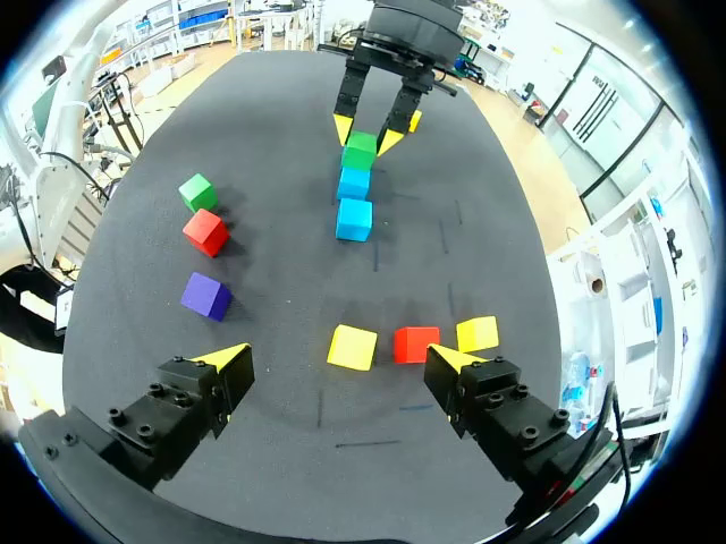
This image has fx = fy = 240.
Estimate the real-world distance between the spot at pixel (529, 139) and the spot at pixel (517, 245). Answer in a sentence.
The spot at pixel (529, 139) and the spot at pixel (517, 245) sit about 342 centimetres from each other.

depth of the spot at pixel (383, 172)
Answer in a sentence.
In this image, the depth of the spot at pixel (383, 172) is roughly 29 centimetres.

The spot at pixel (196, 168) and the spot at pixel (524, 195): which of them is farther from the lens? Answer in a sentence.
Of the spot at pixel (196, 168) and the spot at pixel (524, 195), the one with the larger depth is the spot at pixel (524, 195).

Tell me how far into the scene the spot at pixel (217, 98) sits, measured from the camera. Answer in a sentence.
Measured from the camera, the spot at pixel (217, 98) is 32 centimetres away.

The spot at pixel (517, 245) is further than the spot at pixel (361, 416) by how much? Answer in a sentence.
The spot at pixel (517, 245) is farther from the camera than the spot at pixel (361, 416) by 11 centimetres.

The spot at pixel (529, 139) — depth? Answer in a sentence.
From the viewpoint of this photo, the spot at pixel (529, 139) is 225 centimetres away.

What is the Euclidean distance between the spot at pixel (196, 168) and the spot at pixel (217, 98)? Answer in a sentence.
The straight-line distance between the spot at pixel (196, 168) and the spot at pixel (217, 98) is 21 centimetres.

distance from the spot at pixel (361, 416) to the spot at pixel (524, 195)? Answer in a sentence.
distance from the spot at pixel (361, 416) to the spot at pixel (524, 195) is roughly 44 centimetres

